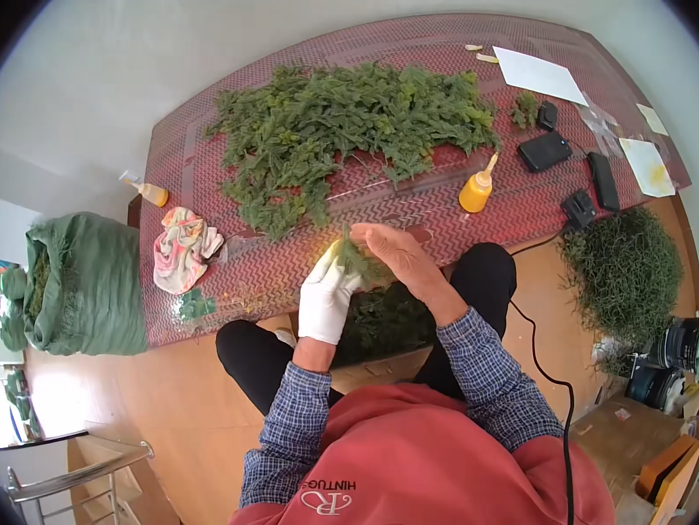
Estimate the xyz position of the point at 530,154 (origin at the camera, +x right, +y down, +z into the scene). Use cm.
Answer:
(41.8, -25.9, 48.6)

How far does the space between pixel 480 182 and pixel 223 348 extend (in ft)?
1.944

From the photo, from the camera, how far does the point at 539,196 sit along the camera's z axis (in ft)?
1.602

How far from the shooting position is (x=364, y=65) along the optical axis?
48.0cm

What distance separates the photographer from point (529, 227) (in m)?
0.481

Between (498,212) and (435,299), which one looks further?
(498,212)

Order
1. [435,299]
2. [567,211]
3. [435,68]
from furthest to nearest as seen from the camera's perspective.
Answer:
1. [435,68]
2. [567,211]
3. [435,299]

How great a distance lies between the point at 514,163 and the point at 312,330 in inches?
22.28

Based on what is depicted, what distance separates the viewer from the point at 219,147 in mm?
689

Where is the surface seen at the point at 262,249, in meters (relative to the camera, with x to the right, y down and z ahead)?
(-0.196, -0.030, 0.584)

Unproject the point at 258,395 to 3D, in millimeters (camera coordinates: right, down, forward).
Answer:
(-186, 265, 474)

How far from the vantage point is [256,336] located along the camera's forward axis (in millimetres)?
542

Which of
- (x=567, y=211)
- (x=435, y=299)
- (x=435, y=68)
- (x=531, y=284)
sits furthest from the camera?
(x=531, y=284)

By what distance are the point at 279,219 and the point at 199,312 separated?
0.322 meters

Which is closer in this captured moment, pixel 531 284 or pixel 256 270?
pixel 256 270

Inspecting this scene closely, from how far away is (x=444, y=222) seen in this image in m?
0.518

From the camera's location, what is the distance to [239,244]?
598mm

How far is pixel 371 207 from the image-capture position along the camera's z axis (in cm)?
55.0

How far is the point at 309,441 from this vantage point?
337 mm

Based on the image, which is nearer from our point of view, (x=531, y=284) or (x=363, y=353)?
(x=363, y=353)

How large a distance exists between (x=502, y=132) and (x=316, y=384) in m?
0.673

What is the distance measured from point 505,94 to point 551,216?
370mm

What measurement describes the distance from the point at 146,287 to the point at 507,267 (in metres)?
0.955
